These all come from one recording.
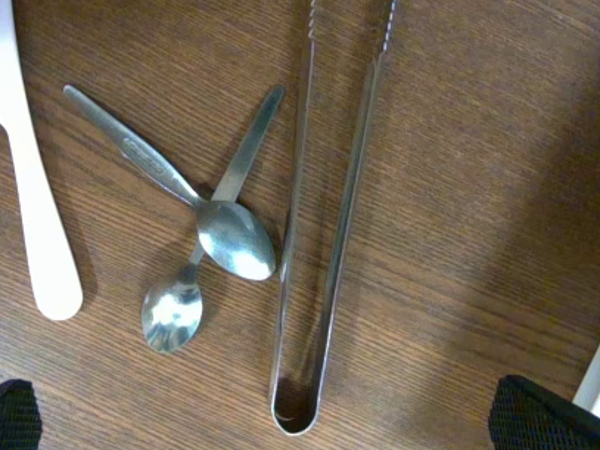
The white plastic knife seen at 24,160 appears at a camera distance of twenty-two centimetres.
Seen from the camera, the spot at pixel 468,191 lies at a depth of twenty-four centimetres.
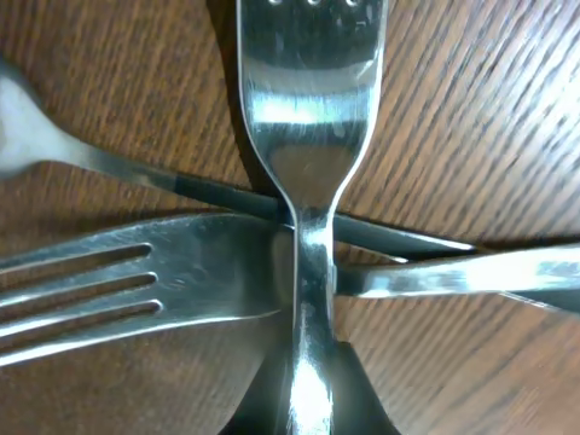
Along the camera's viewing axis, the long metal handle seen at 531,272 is nine centimetres out.
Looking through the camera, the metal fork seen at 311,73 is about seven centimetres away.
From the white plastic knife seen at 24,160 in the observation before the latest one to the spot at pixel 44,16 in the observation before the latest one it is seven centimetres.
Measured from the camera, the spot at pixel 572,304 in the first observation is twenty-five centimetres away.
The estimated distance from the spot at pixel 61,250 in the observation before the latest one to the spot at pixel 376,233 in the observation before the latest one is fifteen centimetres.
